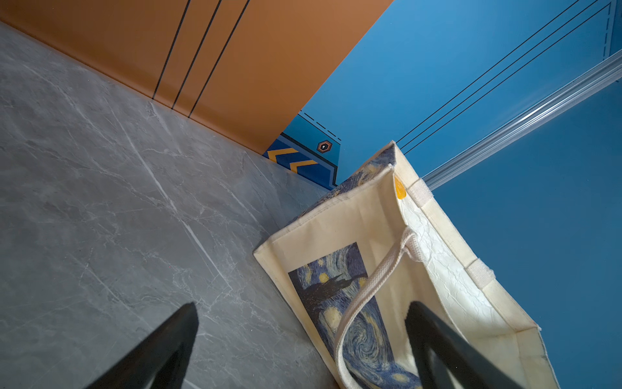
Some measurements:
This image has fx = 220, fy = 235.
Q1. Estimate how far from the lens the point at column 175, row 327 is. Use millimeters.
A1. Approximately 76 millimeters.

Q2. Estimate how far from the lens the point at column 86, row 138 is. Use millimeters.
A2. Approximately 319 millimeters.

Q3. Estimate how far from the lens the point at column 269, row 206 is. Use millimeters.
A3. Approximately 509 millimeters.

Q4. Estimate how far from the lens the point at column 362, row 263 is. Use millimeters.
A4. Approximately 286 millimeters.

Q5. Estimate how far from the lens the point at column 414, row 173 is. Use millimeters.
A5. Approximately 392 millimeters.

